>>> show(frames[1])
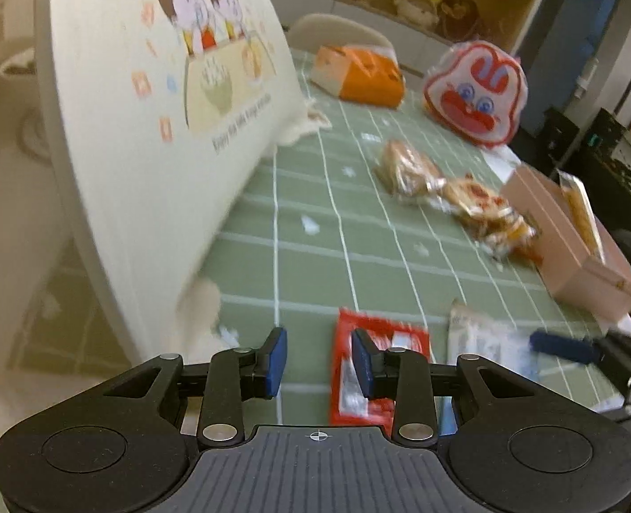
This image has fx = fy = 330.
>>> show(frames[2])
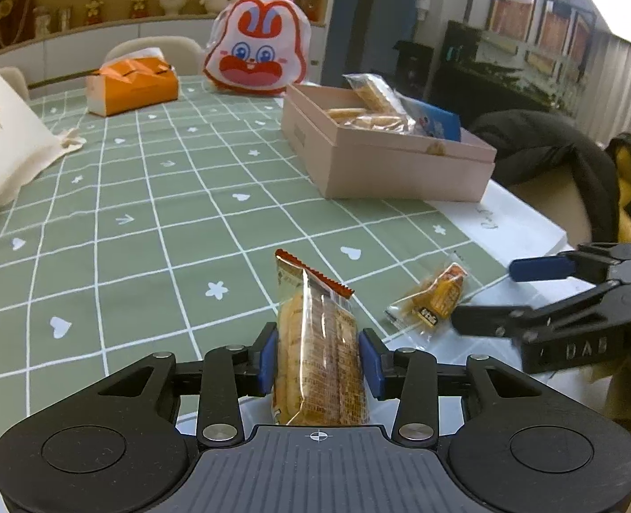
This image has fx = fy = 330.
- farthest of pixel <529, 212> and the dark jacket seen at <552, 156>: dark jacket seen at <552, 156>
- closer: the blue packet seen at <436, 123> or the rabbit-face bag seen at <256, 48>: blue packet
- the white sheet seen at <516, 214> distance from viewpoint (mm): 344
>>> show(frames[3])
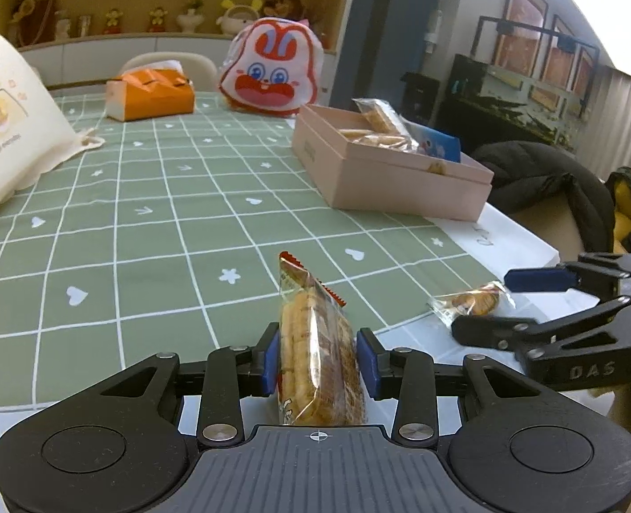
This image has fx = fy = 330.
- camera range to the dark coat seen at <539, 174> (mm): 605
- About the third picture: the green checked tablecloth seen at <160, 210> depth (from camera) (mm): 252
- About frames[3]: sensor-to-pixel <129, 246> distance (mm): 205
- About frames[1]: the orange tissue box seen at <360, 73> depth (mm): 461
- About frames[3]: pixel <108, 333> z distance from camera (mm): 145
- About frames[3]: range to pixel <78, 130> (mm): 398
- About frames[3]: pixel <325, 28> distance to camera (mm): 1350
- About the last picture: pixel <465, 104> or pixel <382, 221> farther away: pixel <465, 104>
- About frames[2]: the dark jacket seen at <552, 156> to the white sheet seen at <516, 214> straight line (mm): 349
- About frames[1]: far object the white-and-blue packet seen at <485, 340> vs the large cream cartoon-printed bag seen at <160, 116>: white-and-blue packet
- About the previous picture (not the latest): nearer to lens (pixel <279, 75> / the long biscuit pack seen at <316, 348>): long biscuit pack seen at <316, 348>
